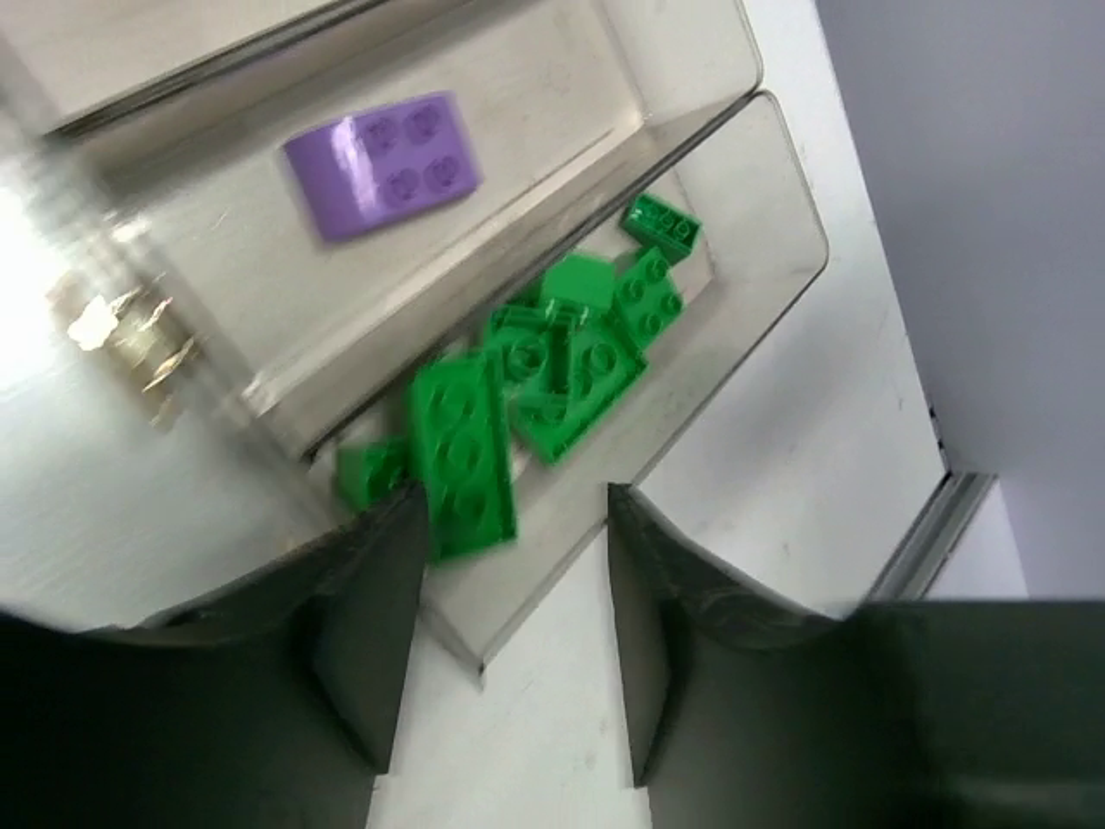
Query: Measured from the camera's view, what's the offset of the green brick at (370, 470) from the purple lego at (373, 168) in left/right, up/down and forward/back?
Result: left 0.0 inches; down 3.6 inches; forward 0.0 inches
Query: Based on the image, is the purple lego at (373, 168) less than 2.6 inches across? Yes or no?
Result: yes
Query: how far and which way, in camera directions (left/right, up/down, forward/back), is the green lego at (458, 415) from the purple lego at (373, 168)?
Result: right 1.0 inches; down 3.0 inches; forward 0.3 inches
